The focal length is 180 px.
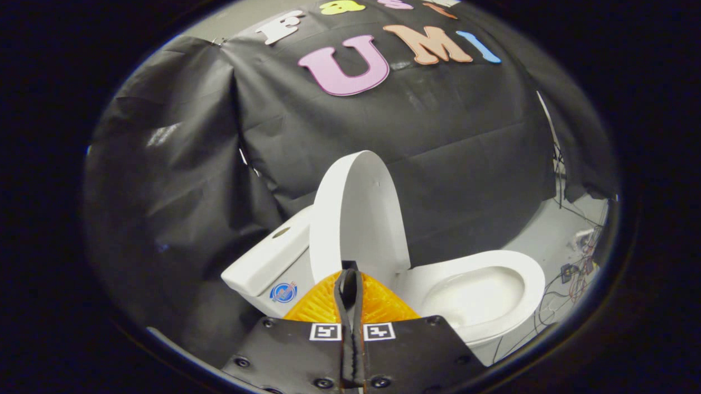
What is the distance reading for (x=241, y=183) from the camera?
49.1 centimetres

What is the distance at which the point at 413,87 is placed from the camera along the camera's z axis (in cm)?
49.2

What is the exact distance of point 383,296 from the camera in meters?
0.096

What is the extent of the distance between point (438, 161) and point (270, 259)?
0.586 metres

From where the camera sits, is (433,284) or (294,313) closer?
(294,313)

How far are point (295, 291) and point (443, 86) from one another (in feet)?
2.545

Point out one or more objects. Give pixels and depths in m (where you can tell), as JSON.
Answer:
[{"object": "bowl", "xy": [484, 291]}, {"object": "toilet lid", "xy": [359, 212]}, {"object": "tank", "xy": [267, 262], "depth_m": 0.209}]

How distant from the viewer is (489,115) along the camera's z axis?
1.565 feet

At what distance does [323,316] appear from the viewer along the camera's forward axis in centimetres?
7.5

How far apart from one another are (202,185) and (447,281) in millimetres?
654

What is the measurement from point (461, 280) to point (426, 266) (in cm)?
10.1

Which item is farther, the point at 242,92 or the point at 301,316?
the point at 242,92

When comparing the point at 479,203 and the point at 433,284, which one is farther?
the point at 479,203

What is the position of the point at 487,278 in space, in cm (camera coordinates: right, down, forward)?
(32.3, 21.9, 29.8)

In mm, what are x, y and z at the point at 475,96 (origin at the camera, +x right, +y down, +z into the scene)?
(466, -444, 461)

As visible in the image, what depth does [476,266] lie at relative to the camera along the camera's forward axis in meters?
0.311

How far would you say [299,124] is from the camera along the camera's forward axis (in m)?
0.580

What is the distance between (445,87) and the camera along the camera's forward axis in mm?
473
